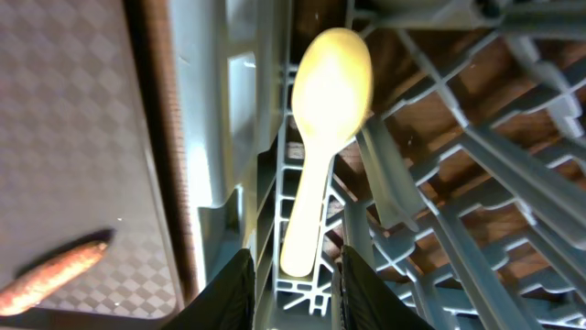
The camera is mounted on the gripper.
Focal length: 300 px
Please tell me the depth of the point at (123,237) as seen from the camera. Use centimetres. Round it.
22 centimetres
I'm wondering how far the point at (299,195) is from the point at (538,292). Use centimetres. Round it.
18 centimetres
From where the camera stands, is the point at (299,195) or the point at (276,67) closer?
the point at (276,67)
